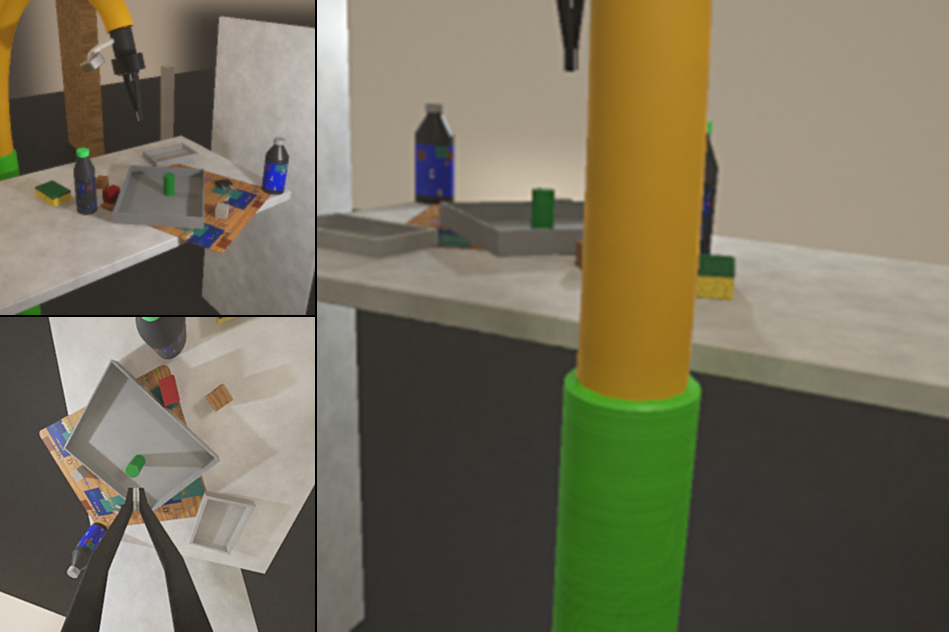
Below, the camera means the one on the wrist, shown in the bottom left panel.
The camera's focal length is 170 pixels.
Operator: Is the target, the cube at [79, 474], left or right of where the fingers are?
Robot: Left
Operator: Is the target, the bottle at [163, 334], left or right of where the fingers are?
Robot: Right
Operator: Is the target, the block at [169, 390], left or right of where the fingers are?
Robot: Right
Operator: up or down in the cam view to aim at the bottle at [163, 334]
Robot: Up
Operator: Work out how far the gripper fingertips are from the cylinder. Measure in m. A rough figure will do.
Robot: 0.17 meters
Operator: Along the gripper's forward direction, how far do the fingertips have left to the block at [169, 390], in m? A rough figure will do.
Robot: 0.17 meters
